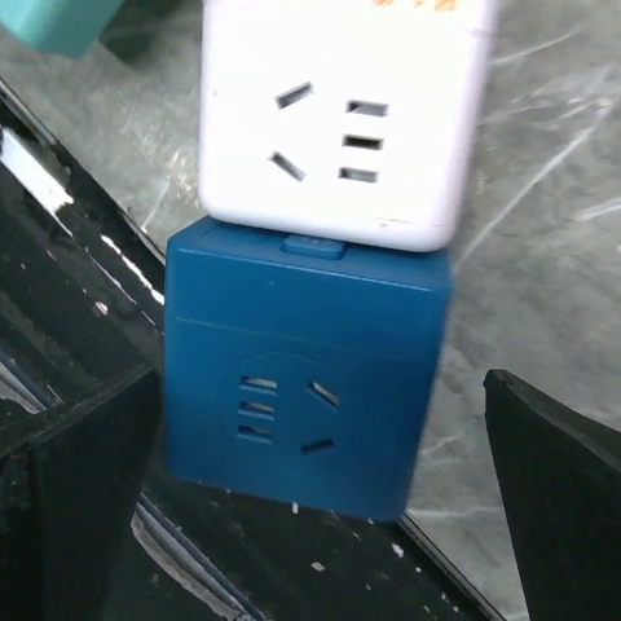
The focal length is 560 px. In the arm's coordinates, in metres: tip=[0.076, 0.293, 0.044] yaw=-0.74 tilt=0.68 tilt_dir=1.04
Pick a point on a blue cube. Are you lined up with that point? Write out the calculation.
Blue cube: pixel (300, 375)
Going straight down, the gripper lands at: (319, 378)
Offset right in the picture ~ 0.002 m
Offset up in the picture ~ 0.011 m
Picture right, in the arm's axes = (cos(yaw), sin(yaw)) = (cos(-0.74), sin(-0.74)) = (0.738, -0.674)
Picture up, in the arm's axes = (-sin(yaw), cos(yaw)) = (0.674, 0.738)
Move = offset right * picture right + offset up * picture up = 0.002 * (0.738, -0.674) + 0.011 * (0.674, 0.738) = (0.009, 0.007) m
Goal = tip + move = (0.076, 0.293) + (0.009, 0.007) = (0.085, 0.300) m
Length of the move = sqrt(0.009**2 + 0.007**2) = 0.011 m
Lined up (within 0.02 m)? 0.011 < 0.02, so yes
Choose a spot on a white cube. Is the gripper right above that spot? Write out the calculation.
White cube: pixel (344, 117)
Going straight down, the gripper lands at: (319, 378)
Offset right in the picture ~ 0.011 m
Offset up in the picture ~ 0.063 m
Picture right, in the arm's axes = (cos(yaw), sin(yaw)) = (cos(-0.74), sin(-0.74)) = (0.738, -0.674)
Picture up, in the arm's axes = (-sin(yaw), cos(yaw)) = (0.674, 0.738)
Move = offset right * picture right + offset up * picture up = 0.011 * (0.738, -0.674) + 0.063 * (0.674, 0.738) = (0.051, 0.039) m
Goal = tip + move = (0.076, 0.293) + (0.051, 0.039) = (0.127, 0.332) m
Length of the move = sqrt(0.051**2 + 0.039**2) = 0.064 m
Lined up (within 0.02 m)? 0.064 >= 0.02, so no
